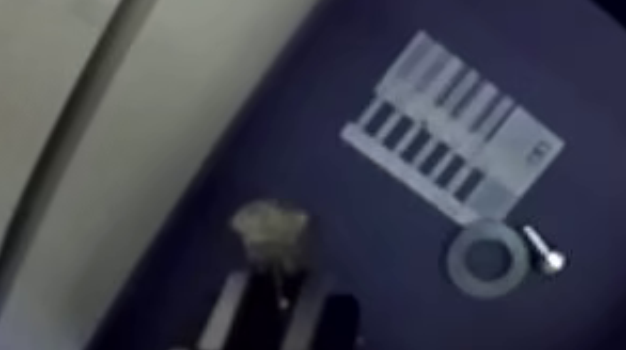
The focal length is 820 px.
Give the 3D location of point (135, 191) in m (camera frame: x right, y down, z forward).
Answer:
(-0.052, 0.004, 0.238)

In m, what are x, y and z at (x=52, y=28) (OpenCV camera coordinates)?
(-0.076, -0.042, 0.226)

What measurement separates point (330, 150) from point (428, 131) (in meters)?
0.027

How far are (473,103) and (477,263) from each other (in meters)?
0.046

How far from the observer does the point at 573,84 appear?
0.687 feet

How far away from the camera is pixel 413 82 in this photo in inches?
8.42

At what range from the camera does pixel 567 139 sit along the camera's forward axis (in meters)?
0.214

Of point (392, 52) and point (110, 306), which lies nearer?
point (392, 52)

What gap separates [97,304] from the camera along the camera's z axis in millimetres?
251

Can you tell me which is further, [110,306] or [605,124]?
[110,306]

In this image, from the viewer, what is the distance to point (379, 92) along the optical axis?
0.216 m

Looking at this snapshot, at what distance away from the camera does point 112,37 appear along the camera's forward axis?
0.230 m

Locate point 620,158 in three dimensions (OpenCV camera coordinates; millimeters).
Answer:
(84, -5, 214)

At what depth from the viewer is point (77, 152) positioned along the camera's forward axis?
23.6 cm

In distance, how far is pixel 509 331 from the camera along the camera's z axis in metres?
0.233

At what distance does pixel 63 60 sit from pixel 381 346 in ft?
0.411

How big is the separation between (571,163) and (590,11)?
42 millimetres

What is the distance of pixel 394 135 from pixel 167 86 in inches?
2.55

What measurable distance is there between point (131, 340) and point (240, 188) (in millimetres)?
61

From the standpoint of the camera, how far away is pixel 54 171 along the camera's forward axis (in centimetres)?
24.4

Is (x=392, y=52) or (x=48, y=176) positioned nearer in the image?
(x=392, y=52)
